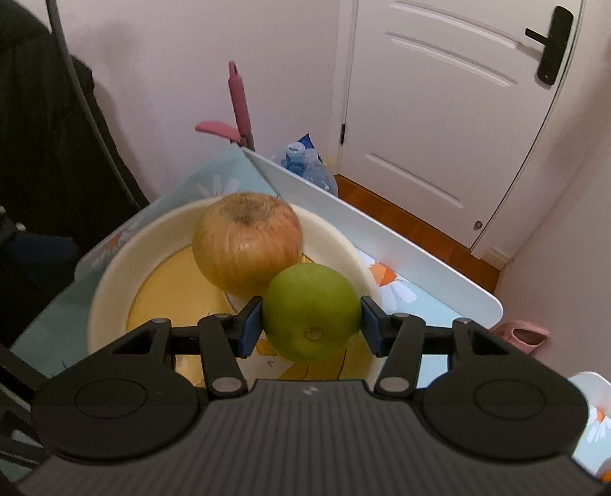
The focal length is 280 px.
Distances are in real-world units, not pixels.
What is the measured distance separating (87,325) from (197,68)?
665 mm

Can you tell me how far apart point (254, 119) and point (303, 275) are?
878 millimetres

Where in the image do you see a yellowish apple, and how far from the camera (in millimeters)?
(246, 242), 159 millimeters

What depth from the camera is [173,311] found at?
7.50 inches

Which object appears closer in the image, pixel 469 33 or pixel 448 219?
pixel 469 33

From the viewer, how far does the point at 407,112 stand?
38.76 inches

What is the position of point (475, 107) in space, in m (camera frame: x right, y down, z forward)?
(0.572, -0.437, 0.785)

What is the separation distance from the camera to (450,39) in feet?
2.252

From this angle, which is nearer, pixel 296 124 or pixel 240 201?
pixel 240 201

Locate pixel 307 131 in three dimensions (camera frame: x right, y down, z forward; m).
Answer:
(-0.003, -0.439, 1.159)

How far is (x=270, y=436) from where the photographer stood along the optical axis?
0.136ft

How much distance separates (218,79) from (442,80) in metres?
0.732

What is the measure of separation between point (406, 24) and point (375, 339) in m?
1.049

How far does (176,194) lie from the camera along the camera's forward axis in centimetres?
21.9

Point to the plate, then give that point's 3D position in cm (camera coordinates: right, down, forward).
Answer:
[114, 275], at (-14.6, 3.1, 17.8)

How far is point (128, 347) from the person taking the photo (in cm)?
6.9

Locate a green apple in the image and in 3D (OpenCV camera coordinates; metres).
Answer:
(311, 312), at (0.001, 0.032, 0.114)

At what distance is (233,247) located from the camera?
15.9 centimetres

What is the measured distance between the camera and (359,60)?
0.963 meters

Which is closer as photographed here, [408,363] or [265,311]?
[408,363]
